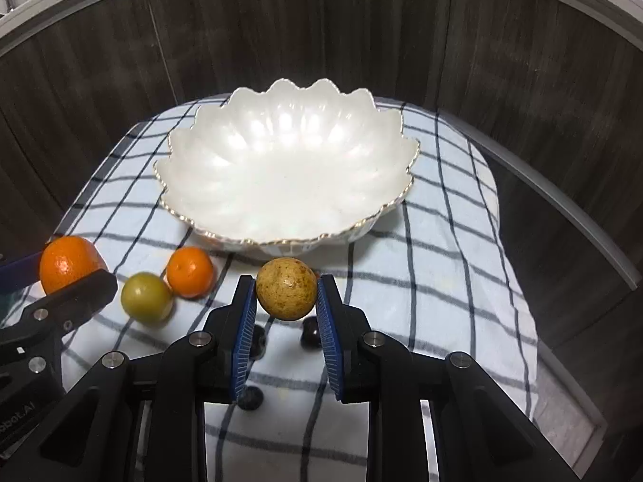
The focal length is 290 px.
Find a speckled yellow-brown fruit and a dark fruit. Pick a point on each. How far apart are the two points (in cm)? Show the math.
Speckled yellow-brown fruit: pixel (285, 283), depth ~ 11.0 cm
Dark fruit: pixel (251, 399), depth ~ 18.2 cm
Offset in the image plane ~ 11.8 cm
Depth offset = 18.2 - 11.0 = 7.2 cm
Total distance = sqrt(offset in the image plane**2 + depth offset**2) = sqrt(11.8**2 + 7.2**2) = 13.8 cm
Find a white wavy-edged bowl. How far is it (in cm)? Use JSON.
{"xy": [287, 169], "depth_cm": 36.5}
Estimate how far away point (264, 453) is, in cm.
15.8
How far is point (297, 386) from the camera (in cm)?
19.6
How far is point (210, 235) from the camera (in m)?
0.223
